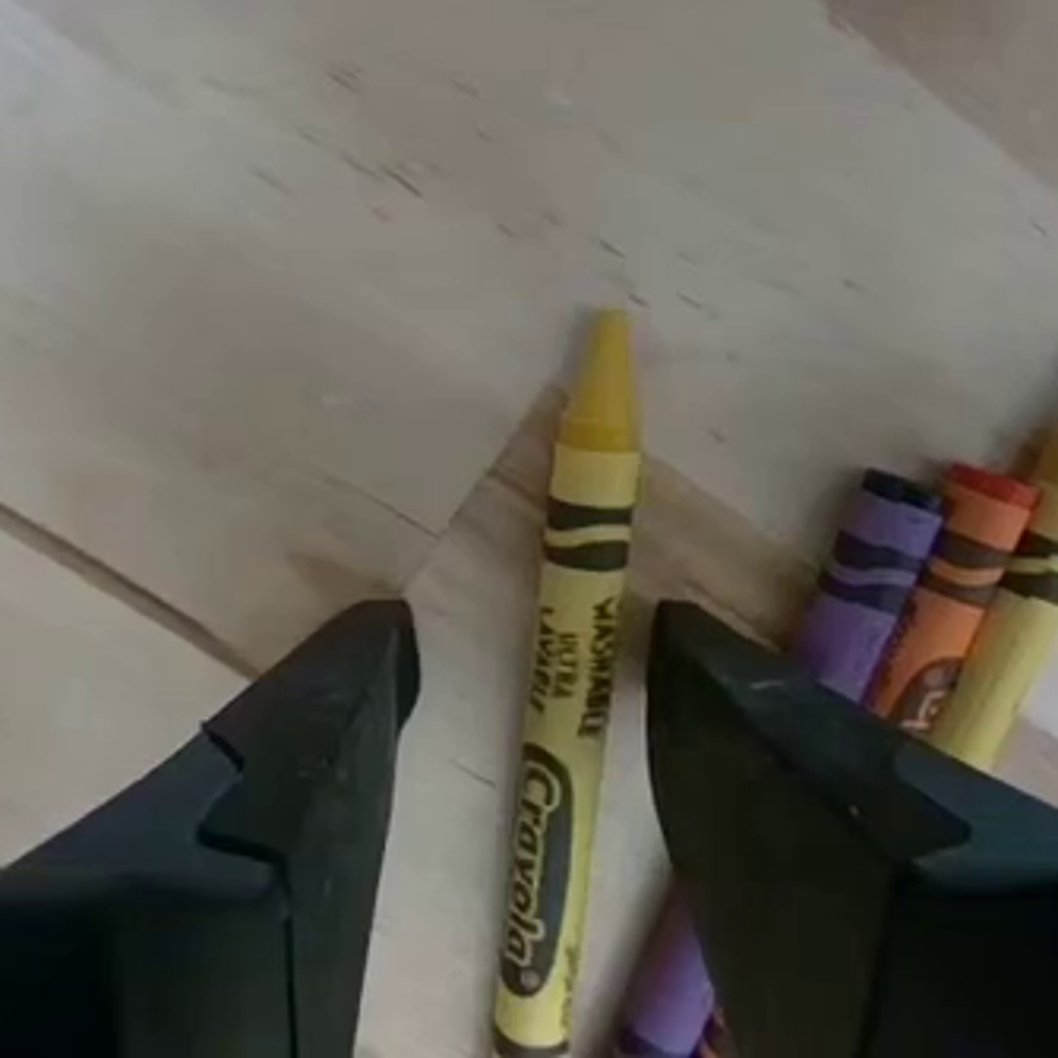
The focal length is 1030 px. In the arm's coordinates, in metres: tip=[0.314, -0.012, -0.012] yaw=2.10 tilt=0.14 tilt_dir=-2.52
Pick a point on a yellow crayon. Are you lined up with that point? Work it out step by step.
Yellow crayon: pixel (563, 680)
Spot straight below the gripper: (540, 657)
Gap right in the image ≈ 0.001 m
Gap up in the image ≈ 0.000 m
Image right, in the arm's axes = (cos(yaw), sin(yaw)) = (cos(2.10), sin(2.10)) = (-0.505, 0.863)
Image up, in the arm's axes = (-sin(yaw), cos(yaw)) = (-0.863, -0.505)
Move = gap right × image right + gap up × image up = 0.001 × (-0.505, 0.863) + 0.000 × (-0.863, -0.505) = (-0.001, 0.001) m
New position = tip + move = (0.314, -0.012) + (-0.001, 0.001) = (0.313, -0.011) m
Distance to move = √((-0.001)² + 0.001²) = 0.001 m
Lined up (within 0.02 m)? 0.001 < 0.02, so yes
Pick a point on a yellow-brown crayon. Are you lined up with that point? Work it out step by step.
Yellow-brown crayon: pixel (1024, 611)
Spot straight below the gripper: (540, 657)
Gap right in the image ≈ 0.049 m
Gap up in the image ≈ 0.007 m
Image right, in the arm's axes = (cos(yaw), sin(yaw)) = (cos(2.10), sin(2.10)) = (-0.505, 0.863)
Image up, in the arm's axes = (-sin(yaw), cos(yaw)) = (-0.863, -0.505)
Move = gap right × image right + gap up × image up = 0.049 × (-0.505, 0.863) + 0.007 × (-0.863, -0.505) = (-0.031, 0.039) m
New position = tip + move = (0.314, -0.012) + (-0.031, 0.039) = (0.283, 0.027) m
Distance to move = √((-0.031)² + 0.039²) = 0.050 m
Lined up (within 0.02 m)? 0.050 ≥ 0.02, so no
